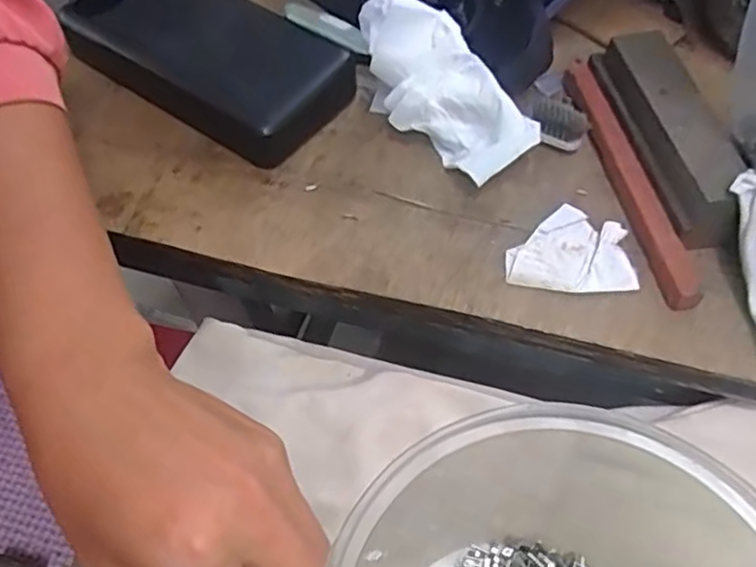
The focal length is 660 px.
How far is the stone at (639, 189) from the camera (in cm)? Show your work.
Endpoints: (577, 61), (692, 307)
True span ≈ 12.6 cm
Span in the image = √((692 − 577)² + (307 − 61)²) = 272 px
Distance = focal length × true span / span in the image = 660 × 12.6 / 272 = 30.6 cm
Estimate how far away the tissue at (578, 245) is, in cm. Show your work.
Endpoints: (504, 269), (635, 269)
True span ≈ 5.7 cm
Span in the image = 635 − 504 = 131 px
Distance = focal length × true span / span in the image = 660 × 5.7 / 131 = 28.7 cm
